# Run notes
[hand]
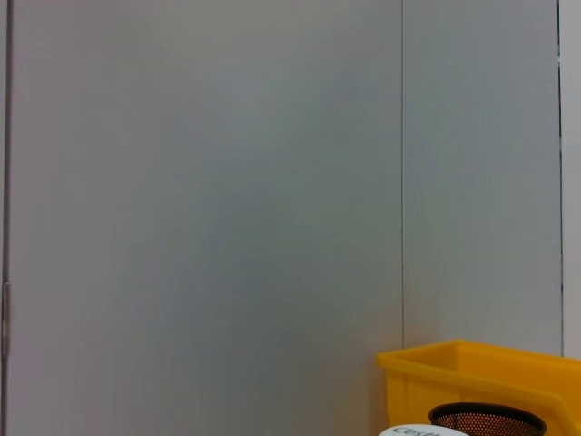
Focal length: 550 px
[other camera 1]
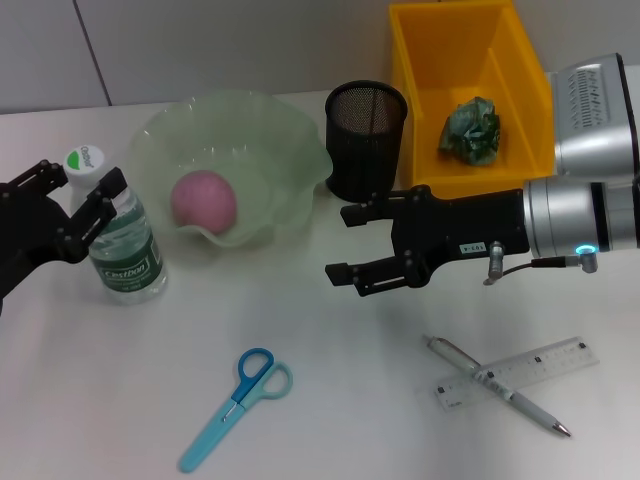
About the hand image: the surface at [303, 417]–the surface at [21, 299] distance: 11 inches.
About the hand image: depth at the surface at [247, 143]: 19 inches.
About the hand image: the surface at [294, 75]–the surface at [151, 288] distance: 9 inches.
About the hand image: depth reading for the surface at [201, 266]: 17 inches.
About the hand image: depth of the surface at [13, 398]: 14 inches.
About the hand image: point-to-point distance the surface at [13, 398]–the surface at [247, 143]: 10 inches.
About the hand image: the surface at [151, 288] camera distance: 16 inches.
